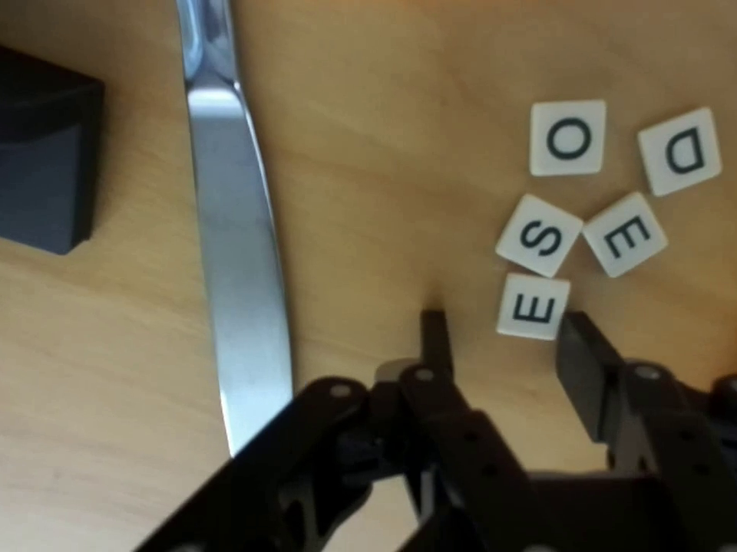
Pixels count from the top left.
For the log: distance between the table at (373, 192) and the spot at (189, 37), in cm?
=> 5.7 cm
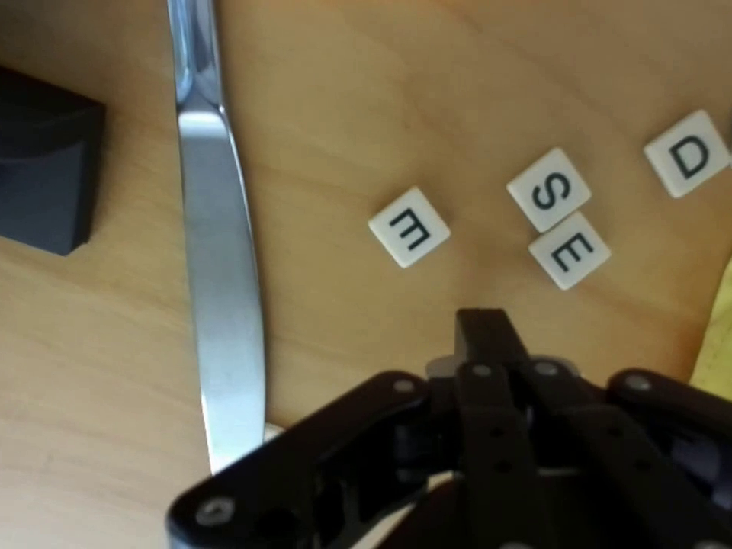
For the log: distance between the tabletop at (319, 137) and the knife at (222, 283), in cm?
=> 5.4 cm
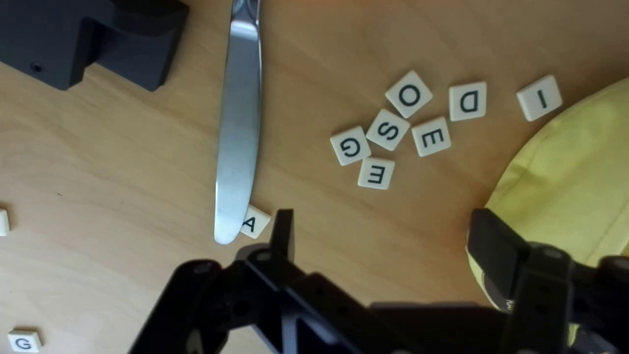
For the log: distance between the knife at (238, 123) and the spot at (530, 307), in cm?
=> 15.7 cm
